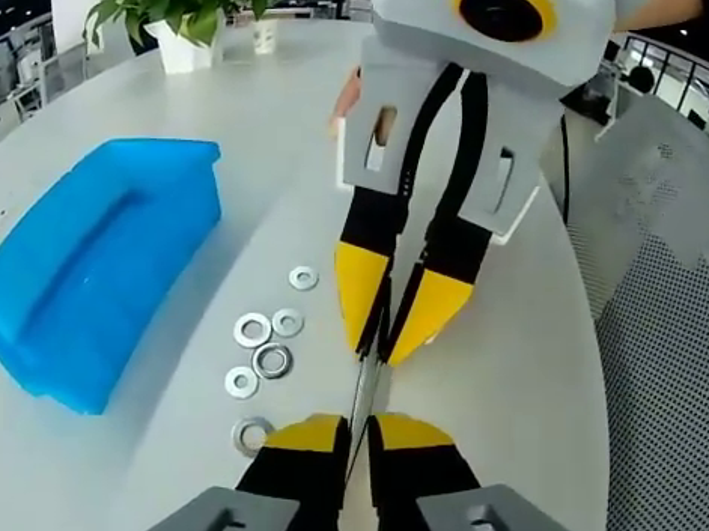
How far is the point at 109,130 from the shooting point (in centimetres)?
31.1

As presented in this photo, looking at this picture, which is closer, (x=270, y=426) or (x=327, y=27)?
(x=270, y=426)

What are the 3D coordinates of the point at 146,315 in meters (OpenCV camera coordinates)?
(-0.110, 0.026, 0.141)

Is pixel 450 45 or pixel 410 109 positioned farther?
pixel 410 109

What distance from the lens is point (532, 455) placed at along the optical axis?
0.114m

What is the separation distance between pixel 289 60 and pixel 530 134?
22.79 inches

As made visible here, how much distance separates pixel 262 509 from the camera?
0.165 ft

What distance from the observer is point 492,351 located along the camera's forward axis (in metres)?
0.152

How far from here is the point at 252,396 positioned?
0.128 meters

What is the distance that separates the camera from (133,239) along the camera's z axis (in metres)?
0.122

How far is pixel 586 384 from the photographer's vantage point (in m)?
0.139

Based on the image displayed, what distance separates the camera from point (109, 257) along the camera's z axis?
10.8 cm

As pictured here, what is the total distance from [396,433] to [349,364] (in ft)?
0.193

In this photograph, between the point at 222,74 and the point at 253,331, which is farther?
the point at 222,74

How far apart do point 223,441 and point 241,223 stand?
13.7cm

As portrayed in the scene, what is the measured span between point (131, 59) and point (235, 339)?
1229 millimetres

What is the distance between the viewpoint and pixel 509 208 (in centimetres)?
10.9

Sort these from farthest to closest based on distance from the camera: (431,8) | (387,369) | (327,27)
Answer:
(327,27), (387,369), (431,8)

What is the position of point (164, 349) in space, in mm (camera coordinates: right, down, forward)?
(-96, 42, 137)

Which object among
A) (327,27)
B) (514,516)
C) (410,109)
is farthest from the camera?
(327,27)

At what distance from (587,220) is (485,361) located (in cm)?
19.5

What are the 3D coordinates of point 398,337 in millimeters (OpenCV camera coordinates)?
(18, 29, 125)

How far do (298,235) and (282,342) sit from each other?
0.074 m
